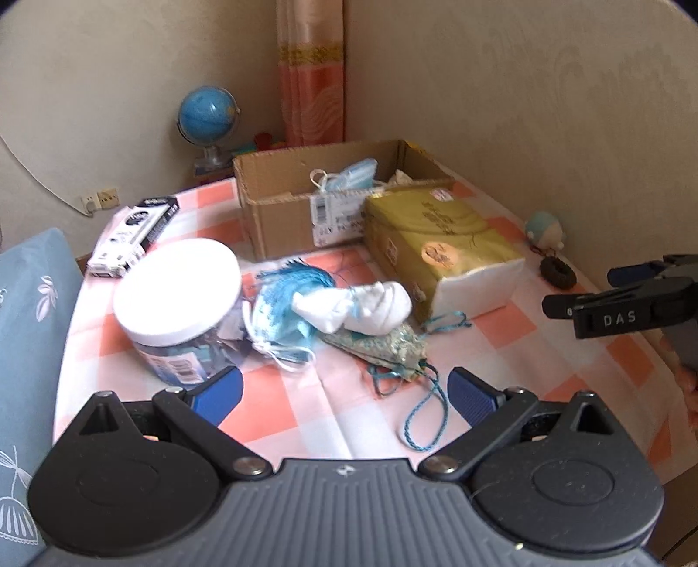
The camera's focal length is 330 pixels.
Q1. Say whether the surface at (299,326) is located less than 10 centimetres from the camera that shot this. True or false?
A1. false

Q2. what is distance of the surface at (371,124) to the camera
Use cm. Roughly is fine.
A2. About 73 centimetres from the camera.

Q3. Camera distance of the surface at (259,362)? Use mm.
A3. 238 millimetres from the camera.

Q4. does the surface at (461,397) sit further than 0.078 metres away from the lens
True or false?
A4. true

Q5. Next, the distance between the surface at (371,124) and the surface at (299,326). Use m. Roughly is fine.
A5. I'd say 0.69 metres.

